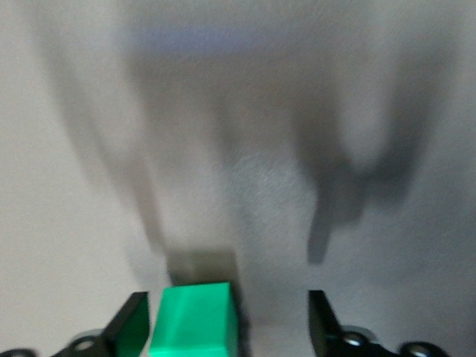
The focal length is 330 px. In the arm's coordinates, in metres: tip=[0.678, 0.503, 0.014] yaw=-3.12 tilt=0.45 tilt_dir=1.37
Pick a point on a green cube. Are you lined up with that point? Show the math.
Green cube: at (193, 332)
Spot straight below the gripper: (228, 300)
Offset right in the image ≈ -0.013 m
Offset up in the image ≈ 0.001 m
Image right, in the arm's axes = (cos(yaw), sin(yaw)) = (cos(-3.12), sin(-3.12)) = (-1.000, -0.022)
Image up, in the arm's axes = (-sin(yaw), cos(yaw)) = (0.022, -1.000)
Move = offset right × image right + offset up × image up = -0.013 × (-1.000, -0.022) + 0.001 × (0.022, -1.000) = (0.013, -0.001) m
Target = tip + move = (0.678, 0.503) + (0.013, -0.001) = (0.691, 0.502) m
Distance to move = √(0.013² + (-0.001)²) = 0.013 m
Lined up (within 0.02 m)? 0.013 < 0.02, so yes
